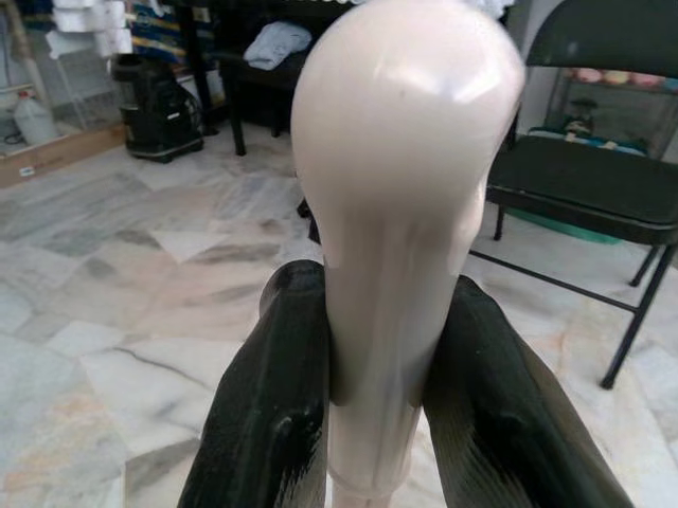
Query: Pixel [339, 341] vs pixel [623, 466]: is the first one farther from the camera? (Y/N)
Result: N
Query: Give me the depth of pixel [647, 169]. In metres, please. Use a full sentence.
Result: Pixel [647, 169] sits 0.943m from the camera.
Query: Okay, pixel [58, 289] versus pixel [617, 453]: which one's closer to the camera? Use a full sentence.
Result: Of pixel [58, 289] and pixel [617, 453], the one in front from the camera's view is pixel [617, 453].
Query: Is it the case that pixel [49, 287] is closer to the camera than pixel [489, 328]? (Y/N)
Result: N
